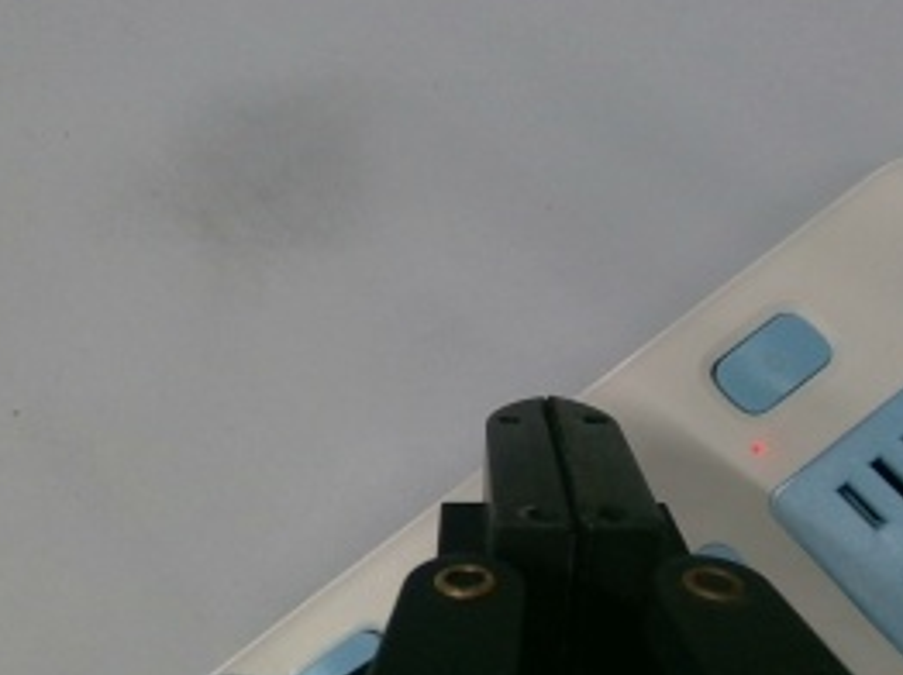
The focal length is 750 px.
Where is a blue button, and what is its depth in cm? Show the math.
Pixel: (773, 359)
Opposite edges: (728, 396), (814, 328)
Size in pixels = sqrt((814 - 728)^2 + (396 - 328)^2) = 110 px
Actual size: about 1.8 cm
Distance = focal length * actual size / size in pixels = 750 * 1.8 / 110 = 12.3 cm
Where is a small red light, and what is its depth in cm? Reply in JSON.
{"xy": [759, 449], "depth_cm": 11.4}
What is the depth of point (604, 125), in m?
0.174
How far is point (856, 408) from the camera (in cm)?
11.4
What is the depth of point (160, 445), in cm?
16.8
